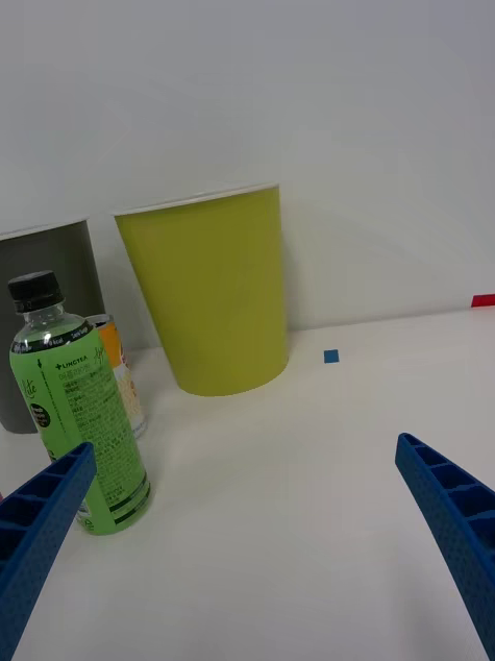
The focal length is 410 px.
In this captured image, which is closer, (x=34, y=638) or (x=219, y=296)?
(x=34, y=638)

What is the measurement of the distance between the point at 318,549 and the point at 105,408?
0.580 feet

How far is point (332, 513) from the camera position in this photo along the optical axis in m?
0.31

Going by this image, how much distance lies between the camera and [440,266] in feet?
1.96

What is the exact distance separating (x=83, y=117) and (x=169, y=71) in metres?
0.13

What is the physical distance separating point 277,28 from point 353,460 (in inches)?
19.82

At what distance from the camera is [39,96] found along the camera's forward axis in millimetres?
547

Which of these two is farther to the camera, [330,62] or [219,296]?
[330,62]

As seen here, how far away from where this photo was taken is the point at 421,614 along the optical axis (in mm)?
230

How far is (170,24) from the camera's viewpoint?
1.642 ft

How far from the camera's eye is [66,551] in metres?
0.32

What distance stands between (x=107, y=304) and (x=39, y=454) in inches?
11.26

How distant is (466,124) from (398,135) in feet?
0.28

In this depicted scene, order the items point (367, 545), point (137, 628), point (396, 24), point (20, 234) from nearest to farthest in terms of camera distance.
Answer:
1. point (137, 628)
2. point (367, 545)
3. point (20, 234)
4. point (396, 24)

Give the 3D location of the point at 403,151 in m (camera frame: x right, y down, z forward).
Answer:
(0.207, -0.237, 0.538)

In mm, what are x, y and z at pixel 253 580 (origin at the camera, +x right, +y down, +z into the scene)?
(4, 165, 267)

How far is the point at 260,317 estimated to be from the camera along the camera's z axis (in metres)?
0.48

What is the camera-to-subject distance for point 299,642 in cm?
22.7

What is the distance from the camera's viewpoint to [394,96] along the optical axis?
1.683ft

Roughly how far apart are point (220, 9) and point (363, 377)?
475mm

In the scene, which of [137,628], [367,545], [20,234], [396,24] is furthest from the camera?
[396,24]

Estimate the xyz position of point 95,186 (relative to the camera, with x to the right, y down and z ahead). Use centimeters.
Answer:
(-22.1, -21.0, 59.1)

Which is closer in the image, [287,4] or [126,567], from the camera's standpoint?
[126,567]
